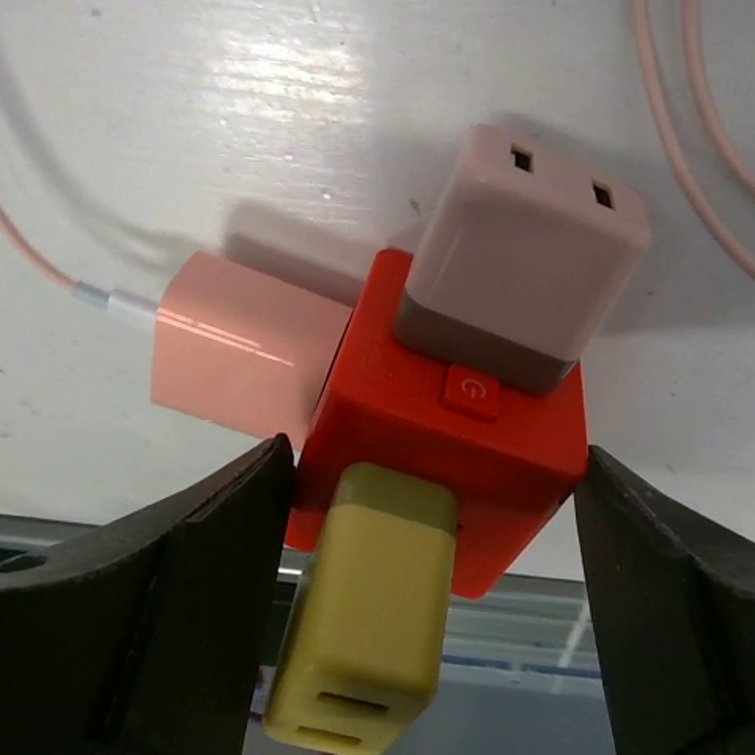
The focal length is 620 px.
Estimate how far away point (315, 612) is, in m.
0.106
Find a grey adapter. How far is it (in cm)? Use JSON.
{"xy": [527, 260], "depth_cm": 11.9}
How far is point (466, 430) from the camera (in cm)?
12.5
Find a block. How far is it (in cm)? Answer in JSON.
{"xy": [386, 394], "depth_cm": 12.4}
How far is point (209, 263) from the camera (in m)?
0.155
